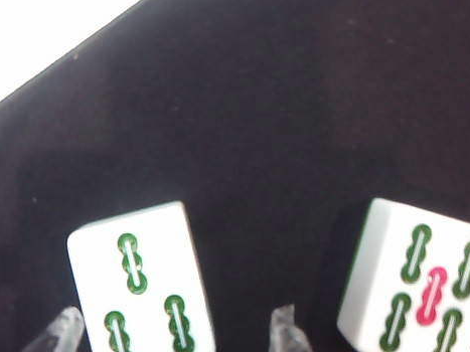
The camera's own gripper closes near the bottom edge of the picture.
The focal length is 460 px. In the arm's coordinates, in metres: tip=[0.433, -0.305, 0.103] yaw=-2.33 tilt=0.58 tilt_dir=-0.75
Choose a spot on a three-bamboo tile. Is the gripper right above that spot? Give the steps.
Three-bamboo tile: pixel (141, 291)
Going straight down, the gripper lands at: (181, 299)
Error right in the picture: about -0.011 m
Error up in the picture: about 0.002 m
Picture right, in the arm's axes = (cos(yaw), sin(yaw)) = (cos(-2.33), sin(-2.33)) = (-0.688, -0.725)
Picture up, in the arm's axes = (-sin(yaw), cos(yaw)) = (0.725, -0.688)
Move = error right * picture right + error up * picture up = -0.011 * (-0.688, -0.725) + 0.002 * (0.725, -0.688) = (0.009, 0.007) m
New position = tip + move = (0.433, -0.305) + (0.009, 0.007) = (0.442, -0.298) m
Distance to move = sqrt(0.009^2 + 0.007^2) = 0.011 m
Lined up (within 0.02 m)? 0.011 < 0.02, so yes
